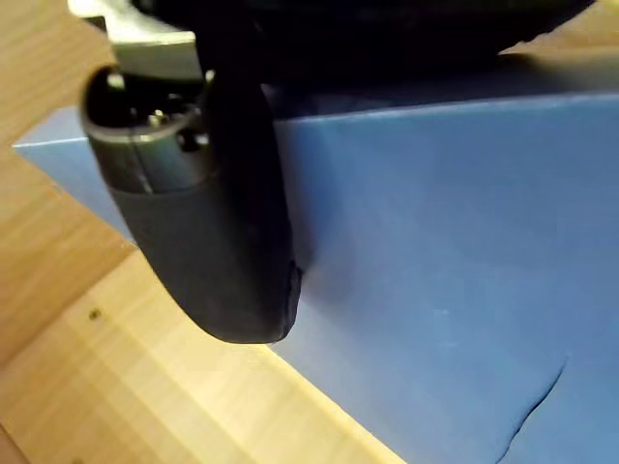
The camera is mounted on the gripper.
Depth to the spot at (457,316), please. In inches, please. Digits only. 2.9
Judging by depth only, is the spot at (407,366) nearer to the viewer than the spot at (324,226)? no
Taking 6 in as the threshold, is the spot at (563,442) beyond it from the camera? no
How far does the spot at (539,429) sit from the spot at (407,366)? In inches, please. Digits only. 1.6
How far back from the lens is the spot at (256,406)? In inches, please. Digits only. 13.2
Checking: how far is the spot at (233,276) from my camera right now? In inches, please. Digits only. 2.4
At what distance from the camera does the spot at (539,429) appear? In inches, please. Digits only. 3.4
